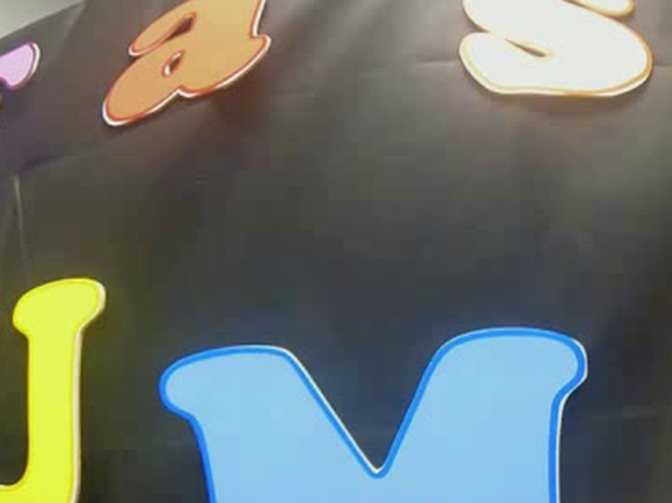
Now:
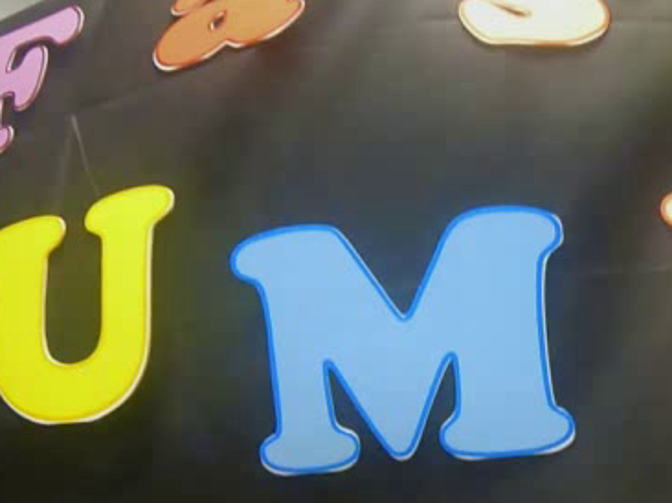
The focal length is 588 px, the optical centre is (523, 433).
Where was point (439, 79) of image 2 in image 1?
[435, 142]
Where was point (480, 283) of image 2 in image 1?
[476, 430]
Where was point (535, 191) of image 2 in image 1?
[554, 299]
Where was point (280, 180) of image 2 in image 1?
[233, 277]
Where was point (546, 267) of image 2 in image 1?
[562, 410]
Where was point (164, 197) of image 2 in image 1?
[95, 294]
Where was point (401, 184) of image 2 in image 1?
[383, 286]
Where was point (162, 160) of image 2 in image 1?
[98, 244]
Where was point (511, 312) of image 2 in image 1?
[514, 468]
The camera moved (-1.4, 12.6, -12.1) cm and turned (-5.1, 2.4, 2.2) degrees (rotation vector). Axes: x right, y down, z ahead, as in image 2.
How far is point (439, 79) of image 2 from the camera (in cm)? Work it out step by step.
In image 1: (435, 142)
Lens distortion: too large to triangulate
Depth by eye ≈ 53.5 cm
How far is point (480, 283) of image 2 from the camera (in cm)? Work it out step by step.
In image 1: (476, 430)
Lens distortion: too large to triangulate
Depth by eye ≈ 56.7 cm
